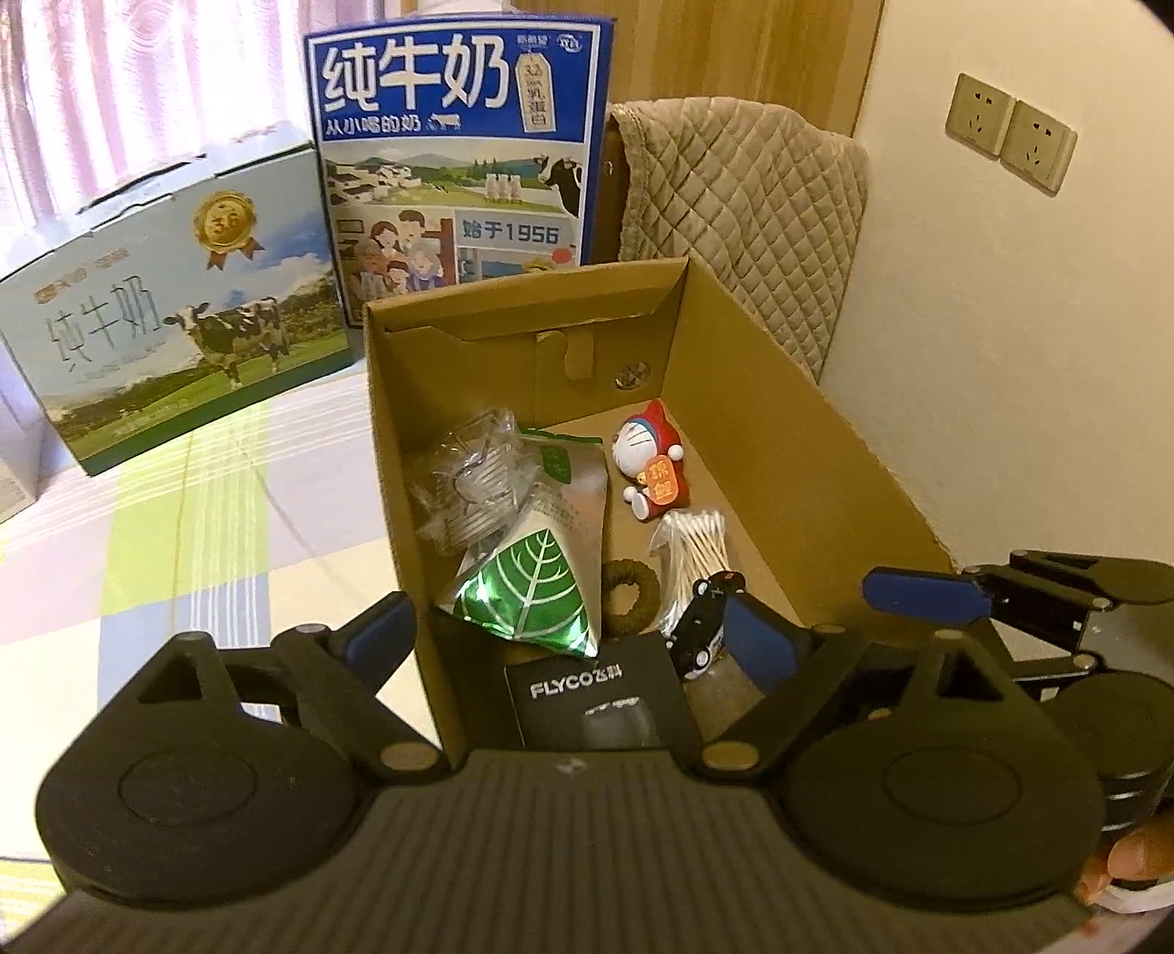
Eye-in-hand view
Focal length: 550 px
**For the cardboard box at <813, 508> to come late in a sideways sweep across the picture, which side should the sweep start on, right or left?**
left

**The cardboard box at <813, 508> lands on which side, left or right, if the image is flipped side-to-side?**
left

